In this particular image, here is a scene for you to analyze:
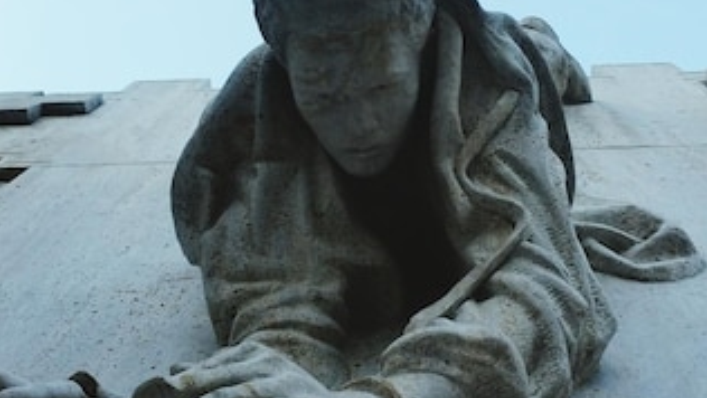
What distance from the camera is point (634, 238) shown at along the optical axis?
291 centimetres

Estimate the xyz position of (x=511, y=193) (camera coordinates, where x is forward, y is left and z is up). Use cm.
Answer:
(225, -26, 1)

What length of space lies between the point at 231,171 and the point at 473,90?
0.46 metres

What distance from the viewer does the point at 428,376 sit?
77.0 inches

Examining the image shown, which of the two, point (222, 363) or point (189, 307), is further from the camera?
point (189, 307)

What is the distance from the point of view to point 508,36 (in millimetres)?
2470

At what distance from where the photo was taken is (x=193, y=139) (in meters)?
2.46

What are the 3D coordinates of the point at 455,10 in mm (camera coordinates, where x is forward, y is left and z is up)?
(2348, -173, 322)

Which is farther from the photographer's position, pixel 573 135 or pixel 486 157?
pixel 573 135

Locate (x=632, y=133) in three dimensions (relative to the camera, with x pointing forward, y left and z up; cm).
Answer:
(416, -84, 20)

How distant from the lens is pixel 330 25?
203cm

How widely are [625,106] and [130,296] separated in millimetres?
2266

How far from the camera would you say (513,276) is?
2110 mm

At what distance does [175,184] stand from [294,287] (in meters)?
0.34

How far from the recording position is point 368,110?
2.14 m

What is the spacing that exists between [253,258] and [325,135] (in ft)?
0.92

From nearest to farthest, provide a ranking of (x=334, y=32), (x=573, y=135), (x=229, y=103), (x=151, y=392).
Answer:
(x=151, y=392)
(x=334, y=32)
(x=229, y=103)
(x=573, y=135)

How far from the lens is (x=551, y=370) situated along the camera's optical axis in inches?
80.4

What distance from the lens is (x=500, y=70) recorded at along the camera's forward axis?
7.69 feet

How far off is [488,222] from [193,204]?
1.81ft

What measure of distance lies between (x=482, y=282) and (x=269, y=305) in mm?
362

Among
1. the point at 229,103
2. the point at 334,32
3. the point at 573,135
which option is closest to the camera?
the point at 334,32
